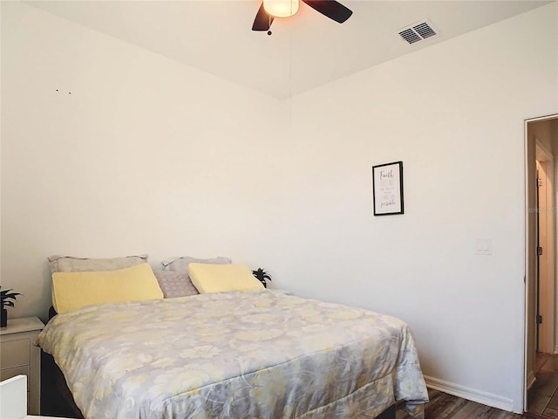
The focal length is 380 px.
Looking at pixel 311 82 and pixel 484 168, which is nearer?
pixel 484 168

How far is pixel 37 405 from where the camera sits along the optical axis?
7.28 feet

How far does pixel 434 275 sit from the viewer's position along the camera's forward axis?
3059mm

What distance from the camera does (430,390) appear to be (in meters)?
2.93

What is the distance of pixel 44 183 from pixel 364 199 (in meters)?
2.61

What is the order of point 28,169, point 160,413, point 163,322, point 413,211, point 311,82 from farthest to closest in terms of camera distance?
point 311,82, point 413,211, point 28,169, point 163,322, point 160,413

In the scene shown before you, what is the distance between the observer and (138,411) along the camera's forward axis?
1200 mm

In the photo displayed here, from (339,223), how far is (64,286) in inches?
95.0

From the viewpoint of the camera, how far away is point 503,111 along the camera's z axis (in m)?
2.75

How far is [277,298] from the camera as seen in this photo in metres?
2.80

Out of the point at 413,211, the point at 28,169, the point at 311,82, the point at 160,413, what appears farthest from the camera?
the point at 311,82

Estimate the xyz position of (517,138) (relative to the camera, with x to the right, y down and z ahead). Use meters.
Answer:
(1.67, -0.50, 2.67)

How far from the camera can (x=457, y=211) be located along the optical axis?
2949mm

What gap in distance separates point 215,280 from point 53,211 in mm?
1276

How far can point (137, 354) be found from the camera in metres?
1.50

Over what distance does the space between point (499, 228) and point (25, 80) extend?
11.5 ft

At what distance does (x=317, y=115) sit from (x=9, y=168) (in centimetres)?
276

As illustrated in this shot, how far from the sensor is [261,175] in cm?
420

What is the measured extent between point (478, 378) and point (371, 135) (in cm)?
214

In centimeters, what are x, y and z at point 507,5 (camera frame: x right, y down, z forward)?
(155, -138, 259)

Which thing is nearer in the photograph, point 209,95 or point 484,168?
point 484,168

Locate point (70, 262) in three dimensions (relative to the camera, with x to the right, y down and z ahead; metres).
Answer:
(-1.46, 0.37, 2.67)
